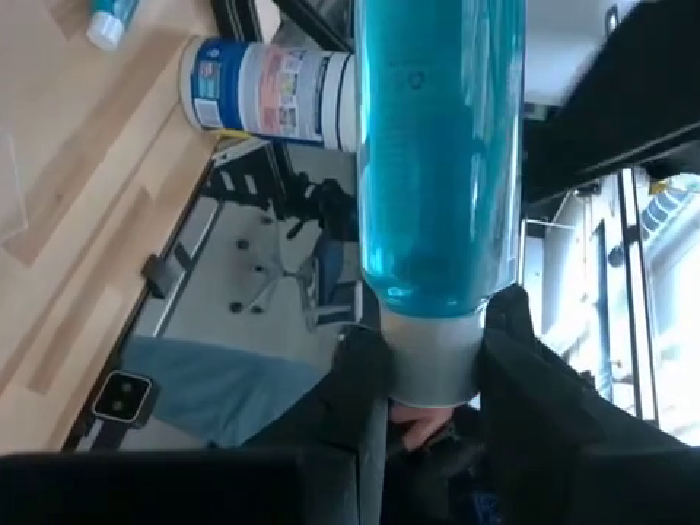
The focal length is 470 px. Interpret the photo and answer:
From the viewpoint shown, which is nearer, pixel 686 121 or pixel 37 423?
pixel 686 121

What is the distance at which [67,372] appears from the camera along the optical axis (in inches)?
17.17

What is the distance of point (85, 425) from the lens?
45.9 cm

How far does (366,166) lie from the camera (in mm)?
91

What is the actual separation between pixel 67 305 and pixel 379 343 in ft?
1.342

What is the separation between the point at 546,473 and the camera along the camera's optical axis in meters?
0.064

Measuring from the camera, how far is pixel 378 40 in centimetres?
8.3

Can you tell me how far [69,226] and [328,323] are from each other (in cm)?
264.8

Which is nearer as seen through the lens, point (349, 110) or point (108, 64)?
point (108, 64)

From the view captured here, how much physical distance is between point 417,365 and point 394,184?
36 mm

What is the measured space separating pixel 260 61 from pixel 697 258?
3.123 metres

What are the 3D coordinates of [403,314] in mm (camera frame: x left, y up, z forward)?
(-11, -10, 92)

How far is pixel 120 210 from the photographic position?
1.545 feet

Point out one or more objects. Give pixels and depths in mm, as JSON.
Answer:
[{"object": "white cap", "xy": [432, 358], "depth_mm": 93}]

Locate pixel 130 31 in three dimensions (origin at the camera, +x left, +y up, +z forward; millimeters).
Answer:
(196, 208, 443)

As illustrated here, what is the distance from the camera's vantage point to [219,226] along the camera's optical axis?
2.670 m

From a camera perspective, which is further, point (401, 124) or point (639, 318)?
point (639, 318)

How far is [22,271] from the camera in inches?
14.69
